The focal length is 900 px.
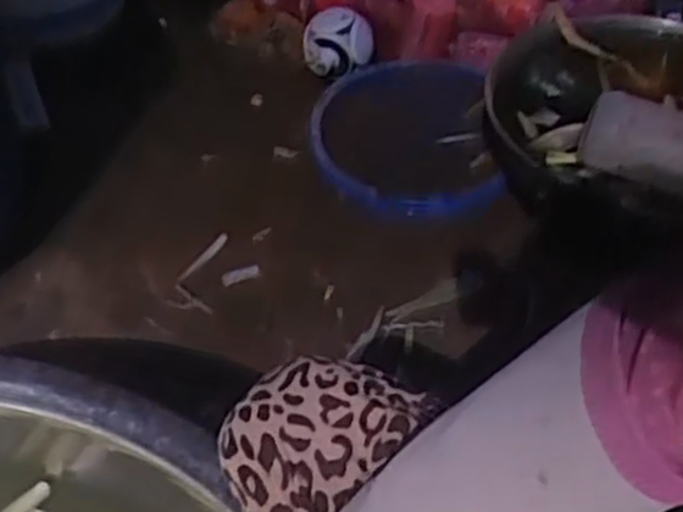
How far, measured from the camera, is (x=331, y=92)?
1.28m

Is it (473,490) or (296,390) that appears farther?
(296,390)

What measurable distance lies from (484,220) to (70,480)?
0.62m

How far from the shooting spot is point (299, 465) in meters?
0.47

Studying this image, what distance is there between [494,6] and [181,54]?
17.93 inches

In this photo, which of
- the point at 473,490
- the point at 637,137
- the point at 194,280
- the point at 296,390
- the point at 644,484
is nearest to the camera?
the point at 644,484

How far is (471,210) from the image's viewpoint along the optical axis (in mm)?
1137

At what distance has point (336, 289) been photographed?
3.441 feet

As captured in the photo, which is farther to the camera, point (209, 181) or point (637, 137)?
point (209, 181)

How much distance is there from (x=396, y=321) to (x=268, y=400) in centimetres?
51.5

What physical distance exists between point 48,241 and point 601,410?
2.779 feet

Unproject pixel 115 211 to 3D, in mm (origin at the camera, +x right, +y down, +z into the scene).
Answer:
(-272, -54, 1090)

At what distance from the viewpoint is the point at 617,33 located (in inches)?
46.42

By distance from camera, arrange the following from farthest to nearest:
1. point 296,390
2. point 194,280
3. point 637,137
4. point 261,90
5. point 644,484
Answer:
point 261,90 > point 194,280 > point 637,137 > point 296,390 > point 644,484

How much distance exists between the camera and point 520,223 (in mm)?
1126

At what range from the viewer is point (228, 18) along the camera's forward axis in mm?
1357

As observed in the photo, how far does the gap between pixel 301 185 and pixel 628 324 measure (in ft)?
2.86

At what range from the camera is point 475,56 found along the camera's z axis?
1.29 m

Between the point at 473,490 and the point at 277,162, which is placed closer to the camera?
the point at 473,490

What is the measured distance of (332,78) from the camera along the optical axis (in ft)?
4.22

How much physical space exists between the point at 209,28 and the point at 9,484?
800 millimetres

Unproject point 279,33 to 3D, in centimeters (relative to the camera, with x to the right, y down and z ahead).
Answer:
(-9.2, -33.1, 134.6)

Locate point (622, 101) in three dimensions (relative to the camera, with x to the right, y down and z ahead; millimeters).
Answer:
(298, -163, 954)
